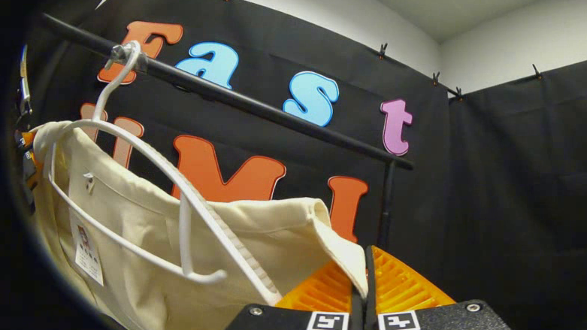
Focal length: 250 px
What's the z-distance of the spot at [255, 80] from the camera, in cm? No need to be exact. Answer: Close to 84 centimeters.
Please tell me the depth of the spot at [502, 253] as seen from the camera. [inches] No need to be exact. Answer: It's 28 inches away.
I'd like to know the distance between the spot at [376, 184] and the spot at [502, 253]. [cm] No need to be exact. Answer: Estimated: 71 centimeters.
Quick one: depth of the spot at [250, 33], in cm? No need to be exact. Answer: It's roughly 83 centimeters from the lens.
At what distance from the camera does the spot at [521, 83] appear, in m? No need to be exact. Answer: That's 0.74 meters.
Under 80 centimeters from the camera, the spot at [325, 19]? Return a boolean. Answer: false
